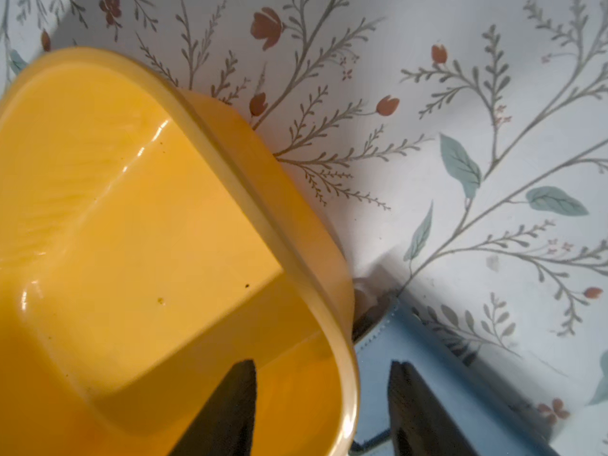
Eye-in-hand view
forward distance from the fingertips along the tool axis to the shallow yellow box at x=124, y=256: 9.9 cm
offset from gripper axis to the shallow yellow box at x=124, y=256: 12.6 cm to the left, 3.2 cm down
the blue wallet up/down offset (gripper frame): 6.9 cm down
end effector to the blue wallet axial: 1.7 cm
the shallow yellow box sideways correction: 12.6 cm to the left
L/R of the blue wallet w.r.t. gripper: Right
